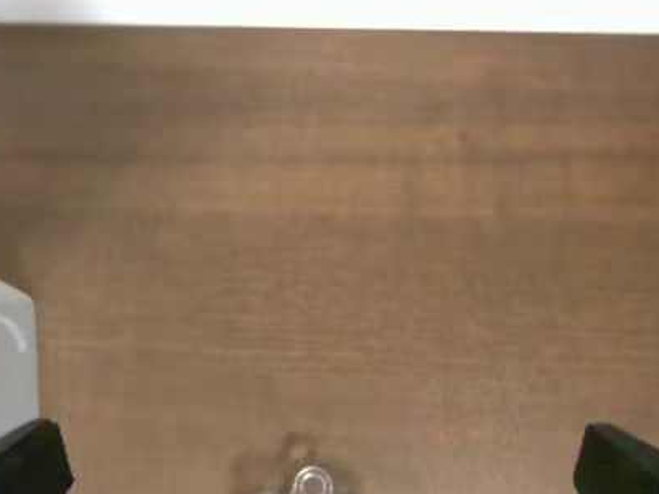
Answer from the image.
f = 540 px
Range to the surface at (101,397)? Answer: approximately 323 mm
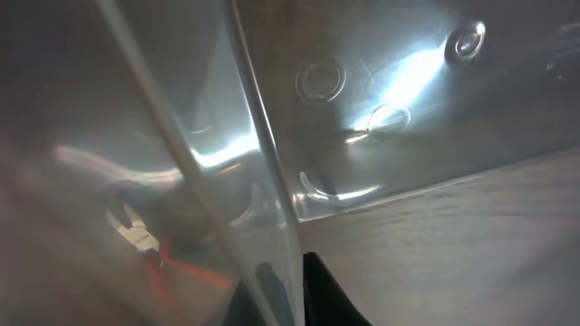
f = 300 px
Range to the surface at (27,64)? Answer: approximately 117 mm
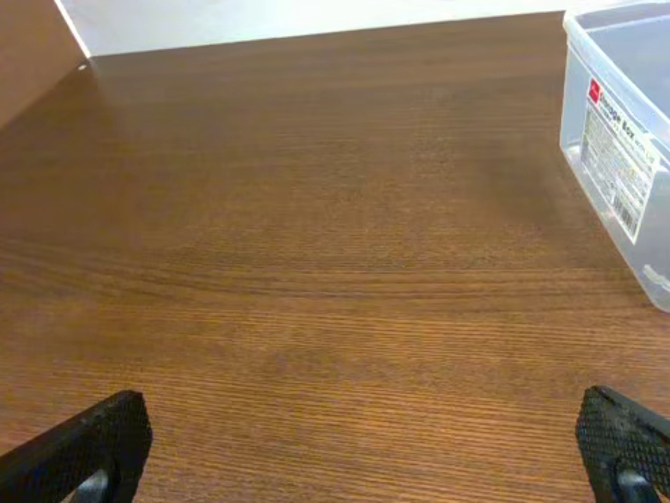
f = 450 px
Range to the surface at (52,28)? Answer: approximately 639 mm
